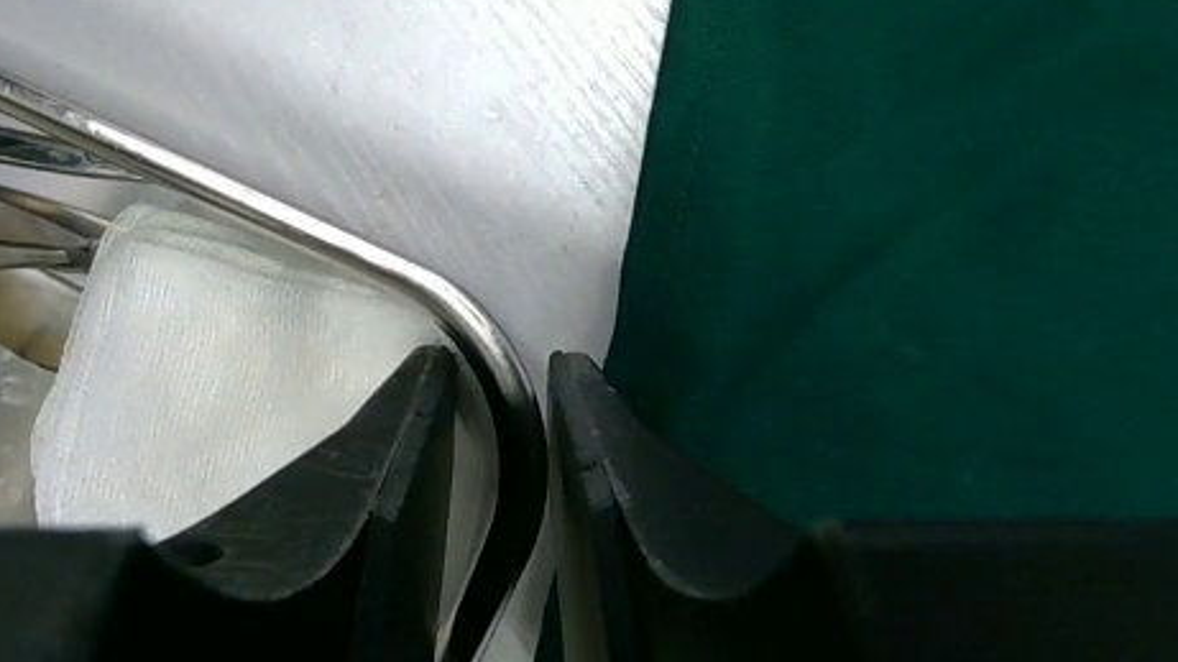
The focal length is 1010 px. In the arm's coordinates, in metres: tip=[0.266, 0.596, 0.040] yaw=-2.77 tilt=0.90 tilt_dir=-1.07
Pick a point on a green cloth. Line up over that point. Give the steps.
Green cloth: pixel (974, 256)
Spot straight below the gripper: (498, 345)
Offset right in the picture ≈ 0.075 m
Offset up in the picture ≈ 0.015 m
Picture right, in the arm's axes = (cos(yaw), sin(yaw)) = (cos(-2.77), sin(-2.77)) = (-0.932, -0.363)
Picture up, in the arm's axes = (-sin(yaw), cos(yaw)) = (0.363, -0.932)
Move = offset right × picture right + offset up × picture up = 0.075 × (-0.932, -0.363) + 0.015 × (0.363, -0.932) = (-0.064, -0.041) m
Goal = tip + move = (0.266, 0.596) + (-0.064, -0.041) = (0.202, 0.555) m
Length of the move = √((-0.064)² + (-0.041)²) = 0.076 m
Lined up to begin with (within 0.02 m)? 0.076 ≥ 0.02, so no
